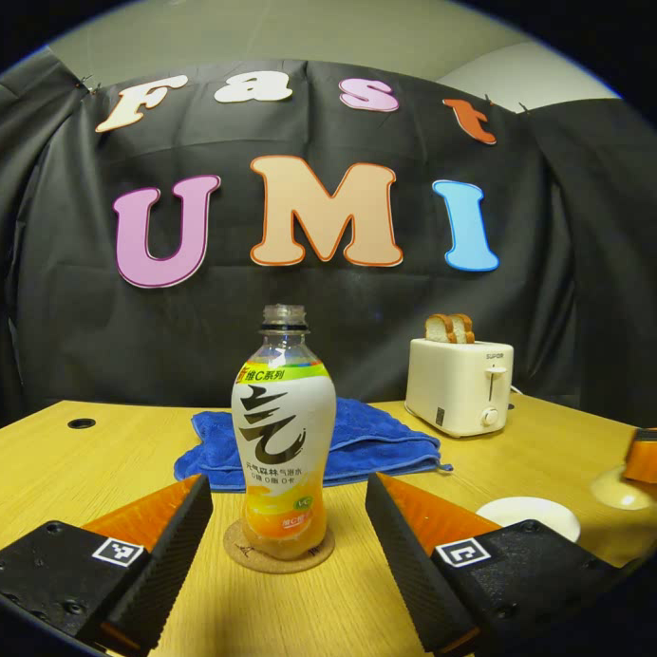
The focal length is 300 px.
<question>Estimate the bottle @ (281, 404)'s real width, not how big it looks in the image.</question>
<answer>2.0 inches</answer>
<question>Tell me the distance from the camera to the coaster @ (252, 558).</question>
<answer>6.6 inches</answer>
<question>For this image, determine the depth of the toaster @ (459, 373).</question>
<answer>15.2 inches</answer>
